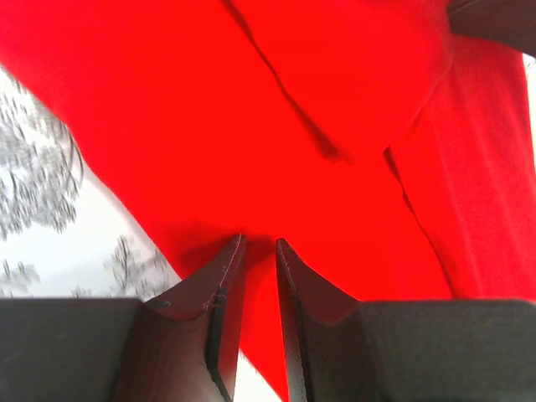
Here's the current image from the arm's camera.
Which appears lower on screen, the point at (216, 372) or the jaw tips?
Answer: In the photo, the point at (216, 372) appears lower than the jaw tips.
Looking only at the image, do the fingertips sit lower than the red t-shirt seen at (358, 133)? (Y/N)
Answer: Y.
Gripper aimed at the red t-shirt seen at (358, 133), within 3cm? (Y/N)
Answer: N.
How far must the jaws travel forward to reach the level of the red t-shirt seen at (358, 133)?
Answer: Around 0.04m to go.
